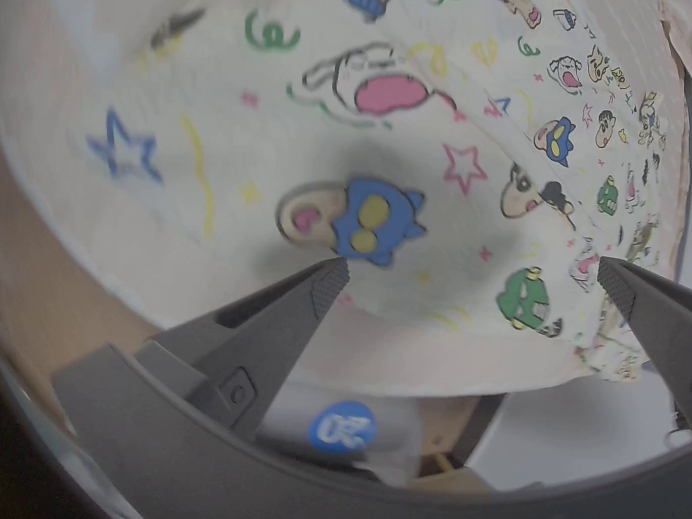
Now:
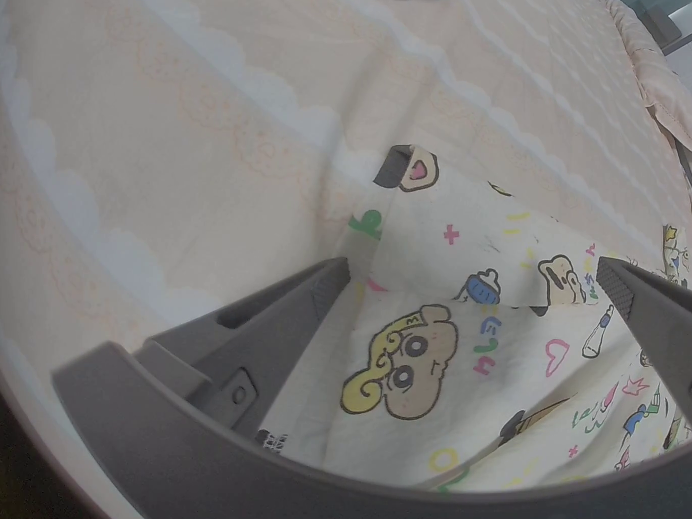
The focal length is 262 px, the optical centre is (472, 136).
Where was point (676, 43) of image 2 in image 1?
out of view
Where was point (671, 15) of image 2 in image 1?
out of view
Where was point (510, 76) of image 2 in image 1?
out of view
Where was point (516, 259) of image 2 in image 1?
out of view
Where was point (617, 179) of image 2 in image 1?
[608, 14]
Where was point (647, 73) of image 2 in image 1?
out of view
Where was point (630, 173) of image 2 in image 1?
[623, 26]
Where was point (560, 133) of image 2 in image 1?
out of view
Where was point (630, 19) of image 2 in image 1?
out of view
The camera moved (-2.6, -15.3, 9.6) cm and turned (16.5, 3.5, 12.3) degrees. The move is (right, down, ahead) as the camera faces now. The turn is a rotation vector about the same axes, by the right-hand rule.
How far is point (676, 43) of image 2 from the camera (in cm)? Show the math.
Match in image 1: out of view, so can't triangulate
Estimated depth ~ 101.2 cm
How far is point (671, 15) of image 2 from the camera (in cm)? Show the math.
Match in image 1: out of view, so can't triangulate
Estimated depth ~ 115.8 cm
